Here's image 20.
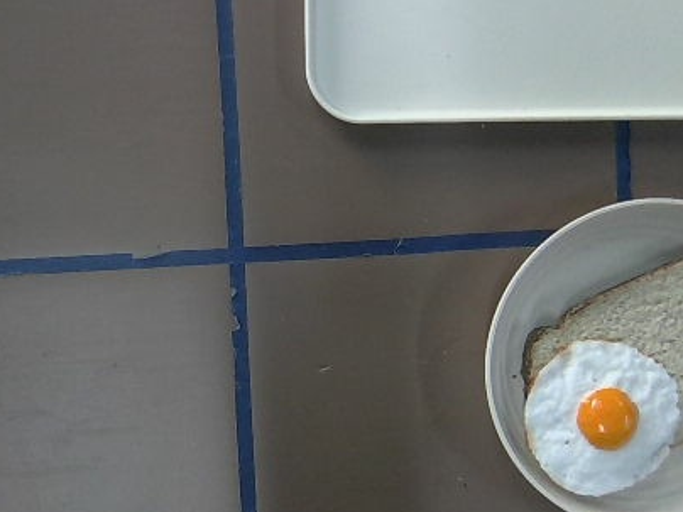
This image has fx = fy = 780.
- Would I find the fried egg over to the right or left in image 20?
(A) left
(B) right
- (B)
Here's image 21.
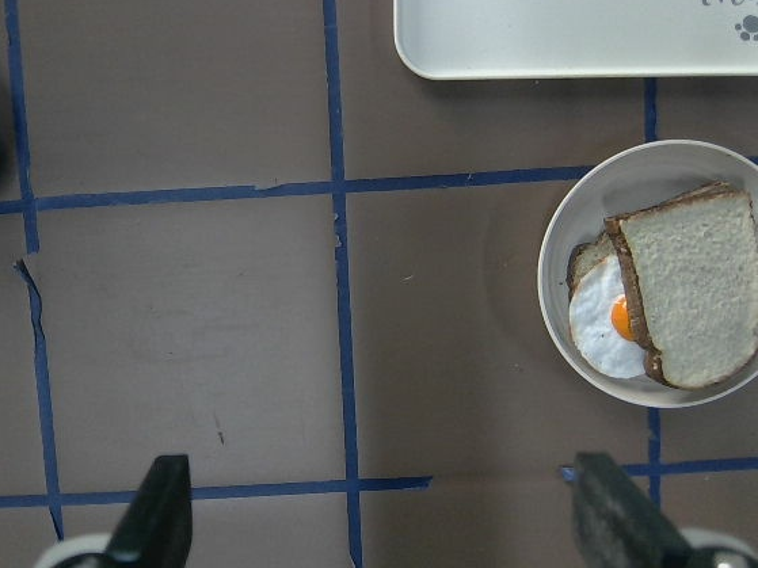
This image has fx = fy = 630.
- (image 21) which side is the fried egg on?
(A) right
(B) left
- (A)
